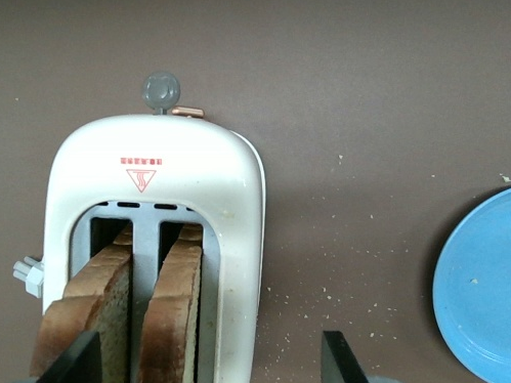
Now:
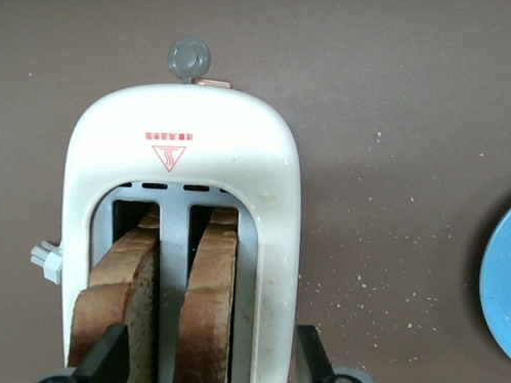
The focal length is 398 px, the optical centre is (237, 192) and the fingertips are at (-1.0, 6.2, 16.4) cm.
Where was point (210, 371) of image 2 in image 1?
[169, 368]
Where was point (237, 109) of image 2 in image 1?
[201, 137]
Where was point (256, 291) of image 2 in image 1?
[218, 299]
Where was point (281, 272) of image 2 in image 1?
[240, 282]
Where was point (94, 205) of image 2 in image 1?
[74, 222]
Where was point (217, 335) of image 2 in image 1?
[175, 337]
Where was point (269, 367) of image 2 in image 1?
[231, 368]
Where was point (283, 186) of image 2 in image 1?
[242, 206]
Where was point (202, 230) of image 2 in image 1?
[170, 246]
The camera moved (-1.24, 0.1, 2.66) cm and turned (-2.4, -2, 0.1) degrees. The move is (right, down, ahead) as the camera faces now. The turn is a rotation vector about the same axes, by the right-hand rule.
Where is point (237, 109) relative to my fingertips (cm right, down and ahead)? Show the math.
Match in image 1: (201, 137)
Lens distortion: small
Corrected for the turn = (201, 137) rotated by (2.4, 2, -0.1) degrees = (215, 120)
Parallax in x = 215 - 237 = -22 px
Pixels from centre = 215 - 237 = -22 px
Depth = (focal length * move right - pixels from centre * move ahead) / parallax = (398 * (-1.24) - (-22) * 2.66) / (-22) = (-493.52 - (-58.52)) / (-22) = -435 / (-22) = 19.8 cm
Right of the camera = (x - centre x) * depth / focal length = (237 - 237) * 19.8 / 398 = 0.0 cm
Down from the camera = (y - centre y) * depth / focal length = (109 - 192) * 19.8 / 398 = -4.1 cm
From the fingertips = (right, down, depth) - fingertips = (0.0, -4.1, 19.8) - (-1.0, 6.2, 16.4) = (1.0, -10.3, 3.4) cm
Between the fingers? no
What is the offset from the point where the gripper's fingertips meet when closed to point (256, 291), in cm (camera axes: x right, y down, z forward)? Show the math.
Match in image 1: (218, 299)
Lens distortion: small
Corrected for the turn = (218, 299) rotated by (2.4, 2, -0.1) degrees = (232, 281)
Parallax in x = 232 - 256 = -24 px
Pixels from centre = 232 - 237 = -5 px
Depth = (focal length * move right - pixels from centre * move ahead) / parallax = (398 * (-1.24) - (-5) * 2.66) / (-24) = (-493.52 - (-13.3)) / (-24) = -480.22 / (-24) = 20.0 cm
Right of the camera = (x - centre x) * depth / focal length = (256 - 237) * 20.0 / 398 = 1.0 cm
Down from the camera = (y - centre y) * depth / focal length = (291 - 192) * 20.0 / 398 = 5.0 cm
From the fingertips = (right, down, depth) - fingertips = (1.0, 5.0, 20.0) - (-1.0, 6.2, 16.4) = (2.0, -1.2, 3.6) cm
Between the fingers? no
